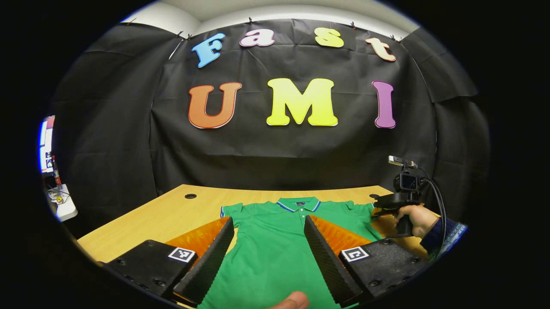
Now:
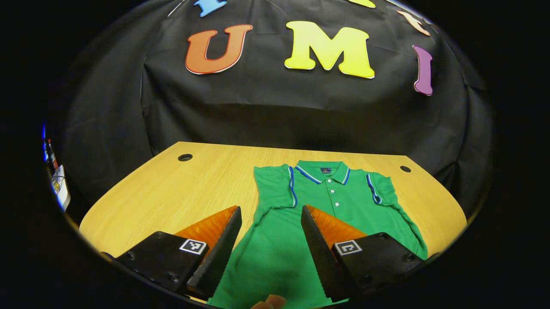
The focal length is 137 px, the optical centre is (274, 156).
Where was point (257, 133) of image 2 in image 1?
[247, 178]
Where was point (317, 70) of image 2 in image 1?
[291, 125]
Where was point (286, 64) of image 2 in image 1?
[267, 122]
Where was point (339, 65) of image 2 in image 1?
[308, 118]
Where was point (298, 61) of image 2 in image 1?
[277, 118]
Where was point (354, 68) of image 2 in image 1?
[320, 119]
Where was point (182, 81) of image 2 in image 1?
[186, 132]
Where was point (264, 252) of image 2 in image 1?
[250, 255]
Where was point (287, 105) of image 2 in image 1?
[269, 156]
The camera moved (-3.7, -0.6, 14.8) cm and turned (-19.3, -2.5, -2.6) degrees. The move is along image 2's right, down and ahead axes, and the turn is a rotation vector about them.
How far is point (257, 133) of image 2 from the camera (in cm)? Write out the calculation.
Same point in image 1: (247, 178)
Lens distortion: small
With the camera's turn undone = (247, 178) rotated by (19.3, 2.5, 2.6) degrees = (253, 130)
Parallax in x = 253 - 257 = -4 px, too small to triangulate
Depth ≈ 49.8 cm
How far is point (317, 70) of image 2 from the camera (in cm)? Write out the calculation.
Same point in image 1: (291, 125)
Lens distortion: too large to triangulate
Depth ≈ 37.5 cm
